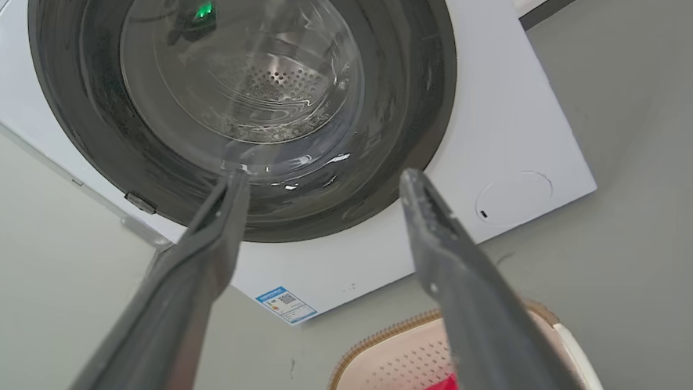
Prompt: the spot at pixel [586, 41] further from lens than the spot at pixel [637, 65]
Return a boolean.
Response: true

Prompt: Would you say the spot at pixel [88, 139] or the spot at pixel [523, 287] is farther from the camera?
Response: the spot at pixel [523, 287]

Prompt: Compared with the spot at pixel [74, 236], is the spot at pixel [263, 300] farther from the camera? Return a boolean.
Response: false

